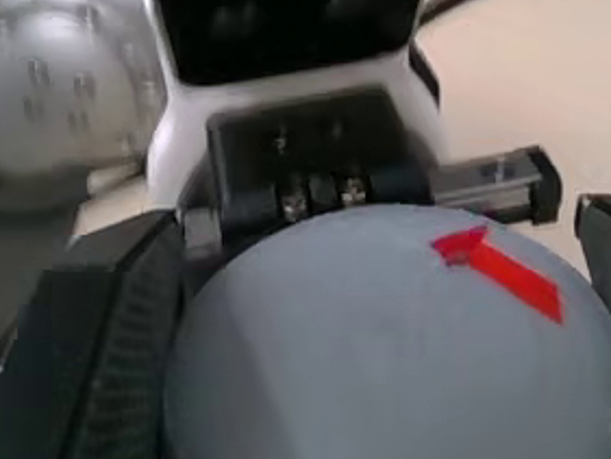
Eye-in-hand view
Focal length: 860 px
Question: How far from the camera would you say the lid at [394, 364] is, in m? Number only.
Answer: 0.084

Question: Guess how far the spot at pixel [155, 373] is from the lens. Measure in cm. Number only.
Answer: 8.6

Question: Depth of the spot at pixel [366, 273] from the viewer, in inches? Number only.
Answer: 3.6

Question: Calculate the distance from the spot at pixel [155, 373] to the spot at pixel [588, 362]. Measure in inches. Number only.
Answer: 1.7

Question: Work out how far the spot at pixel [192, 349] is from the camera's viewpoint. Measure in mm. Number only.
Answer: 90

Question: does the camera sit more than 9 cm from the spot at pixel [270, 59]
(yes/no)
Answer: Yes.

